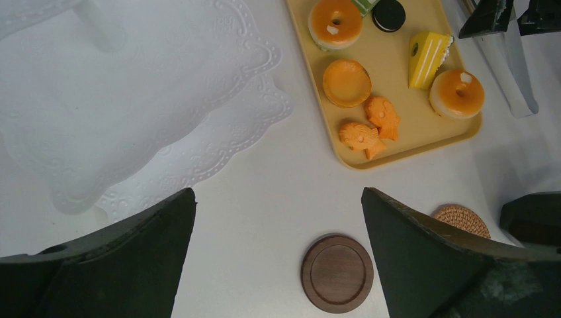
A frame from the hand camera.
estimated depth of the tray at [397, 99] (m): 0.39
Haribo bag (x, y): no Haribo bag in view
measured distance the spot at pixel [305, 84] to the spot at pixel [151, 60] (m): 0.20
